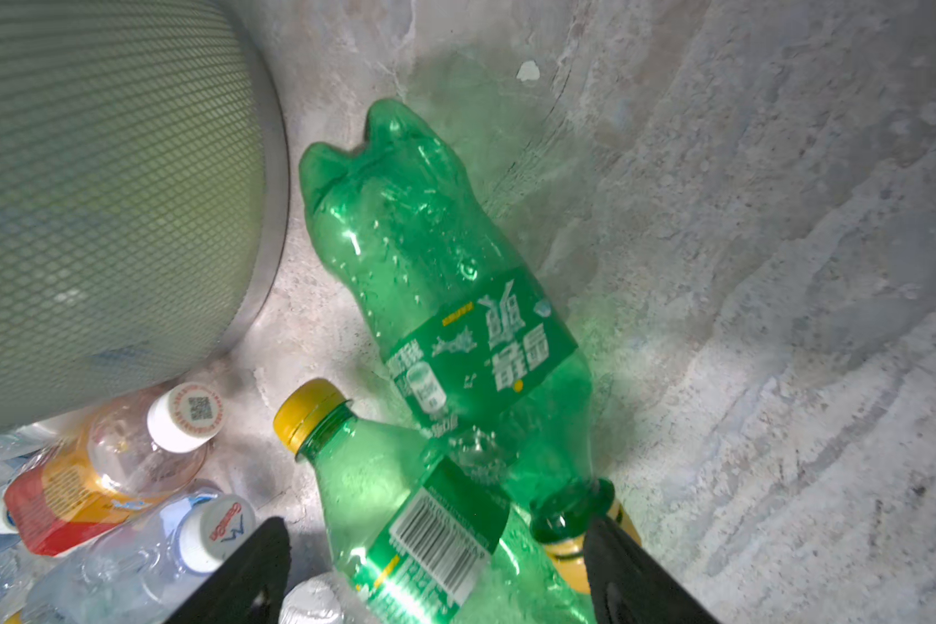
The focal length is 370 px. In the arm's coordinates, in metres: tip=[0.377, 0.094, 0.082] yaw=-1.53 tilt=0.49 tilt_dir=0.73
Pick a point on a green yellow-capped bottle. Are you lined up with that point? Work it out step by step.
Green yellow-capped bottle: at (407, 516)
Spot straight below the gripper: (463, 475)
Error right in the image: about -0.016 m
Error up in the image: about -0.011 m
Image right, in the arm's axes = (cos(yaw), sin(yaw)) = (cos(-1.53), sin(-1.53)) = (0.041, -0.999)
Image up, in the arm's axes = (-sin(yaw), cos(yaw)) = (0.999, 0.041)
Move = error right * image right + error up * image up = -0.016 * (0.041, -0.999) + (-0.011) * (0.999, 0.041) = (-0.012, 0.016) m
Target = tip + move = (0.377, 0.094) + (-0.012, 0.016) = (0.365, 0.110) m
Distance to move = sqrt((-0.012)^2 + 0.016^2) = 0.02000 m
Lined up (within 0.02 m)? 0.02000 >= 0.02, so no
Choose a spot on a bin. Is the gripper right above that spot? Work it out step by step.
Bin: at (63, 172)
Spot straight below the gripper: (463, 475)
Error right in the image: about -0.098 m
Error up in the image: about 0.087 m
Image right, in the arm's axes = (cos(yaw), sin(yaw)) = (cos(-1.53), sin(-1.53)) = (0.041, -0.999)
Image up, in the arm's axes = (-sin(yaw), cos(yaw)) = (0.999, 0.041)
Move = error right * image right + error up * image up = -0.098 * (0.041, -0.999) + 0.087 * (0.999, 0.041) = (0.083, 0.101) m
Target = tip + move = (0.377, 0.094) + (0.083, 0.101) = (0.460, 0.195) m
Distance to move = sqrt(0.083^2 + 0.101^2) = 0.131 m
Lined up (within 0.02 m)? 0.131 >= 0.02, so no
